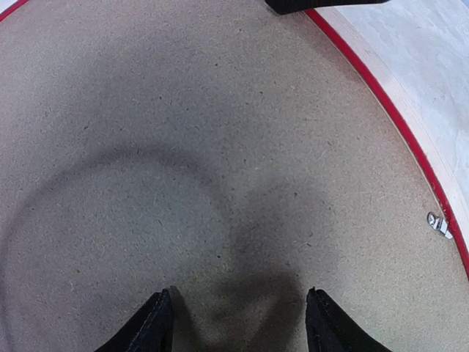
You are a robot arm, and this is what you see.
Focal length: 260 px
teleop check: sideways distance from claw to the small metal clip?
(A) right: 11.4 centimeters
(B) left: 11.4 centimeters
A
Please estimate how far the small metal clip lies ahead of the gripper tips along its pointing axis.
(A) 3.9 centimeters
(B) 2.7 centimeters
B
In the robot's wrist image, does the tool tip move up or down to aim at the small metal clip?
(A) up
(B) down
A
